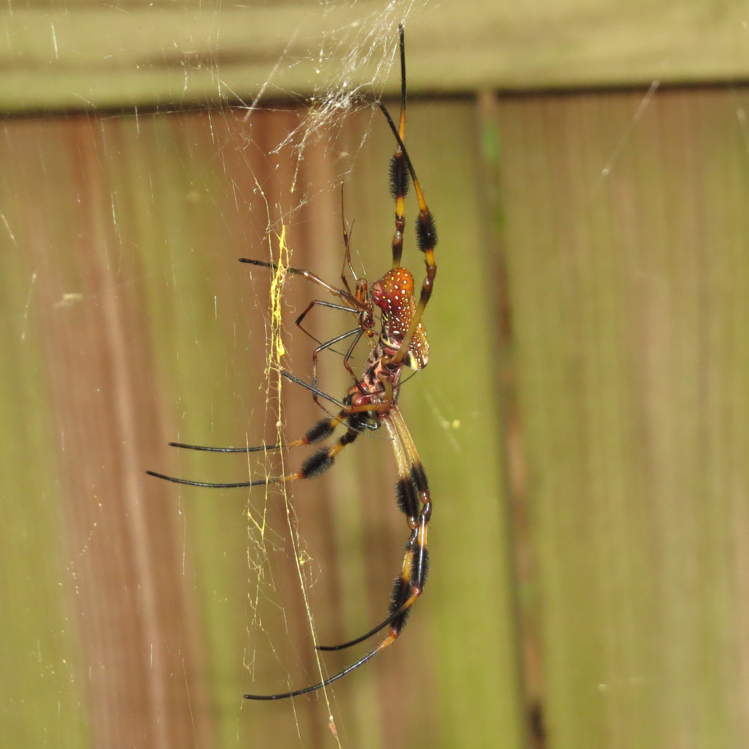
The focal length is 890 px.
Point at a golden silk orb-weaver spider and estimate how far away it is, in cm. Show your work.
Pixel: (371, 390)
Opposite edges: (339, 678), (402, 31)
Size in the image = √((402 − 339)² + (678 − 31)²) = 650 px
Physical size ≈ 10.0 cm
Depth = focal length × physical size ÷ size in the image = 890 × 10.0 ÷ 650 = 13.7 cm
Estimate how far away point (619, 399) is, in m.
0.141
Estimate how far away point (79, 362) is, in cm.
12.5
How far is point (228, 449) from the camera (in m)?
0.130
